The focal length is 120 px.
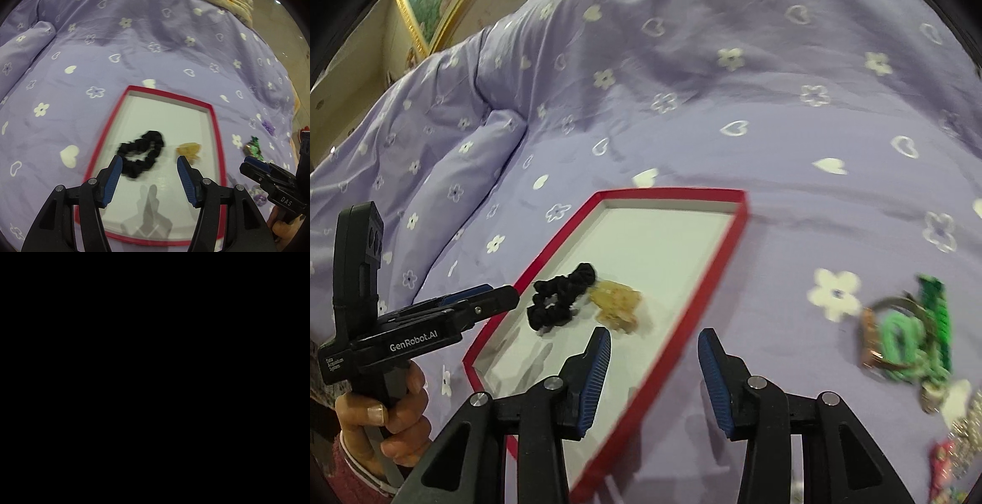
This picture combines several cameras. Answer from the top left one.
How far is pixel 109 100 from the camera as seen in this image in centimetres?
24.2

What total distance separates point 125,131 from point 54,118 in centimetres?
15.7

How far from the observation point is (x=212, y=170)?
196mm

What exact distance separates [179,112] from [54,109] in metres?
0.286

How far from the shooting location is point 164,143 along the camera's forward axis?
0.197m

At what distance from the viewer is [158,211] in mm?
143

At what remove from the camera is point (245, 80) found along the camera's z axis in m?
0.413

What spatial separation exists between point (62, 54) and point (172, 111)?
426 millimetres

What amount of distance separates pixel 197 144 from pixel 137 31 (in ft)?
1.302

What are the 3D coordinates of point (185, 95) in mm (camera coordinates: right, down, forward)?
(83, -81, 309)

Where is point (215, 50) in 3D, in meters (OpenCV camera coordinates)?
(0.249, -0.305, 0.376)

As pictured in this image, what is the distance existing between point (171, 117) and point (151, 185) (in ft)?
0.482

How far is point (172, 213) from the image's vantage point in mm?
143

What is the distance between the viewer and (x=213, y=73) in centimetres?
38.8

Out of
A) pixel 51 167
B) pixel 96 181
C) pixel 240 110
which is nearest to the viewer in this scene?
pixel 96 181

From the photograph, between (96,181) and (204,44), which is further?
(204,44)

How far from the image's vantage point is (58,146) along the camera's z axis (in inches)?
6.13

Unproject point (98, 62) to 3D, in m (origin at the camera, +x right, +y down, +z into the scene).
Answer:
(-0.167, -0.193, 0.295)

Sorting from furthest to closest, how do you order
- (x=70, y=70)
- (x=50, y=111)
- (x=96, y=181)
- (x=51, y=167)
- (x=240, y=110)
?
(x=240, y=110)
(x=70, y=70)
(x=50, y=111)
(x=51, y=167)
(x=96, y=181)

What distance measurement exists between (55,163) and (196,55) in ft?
1.686

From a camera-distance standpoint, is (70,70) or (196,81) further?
(196,81)

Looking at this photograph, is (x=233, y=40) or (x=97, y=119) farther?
(x=233, y=40)

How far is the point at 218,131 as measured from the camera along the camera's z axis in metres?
0.226
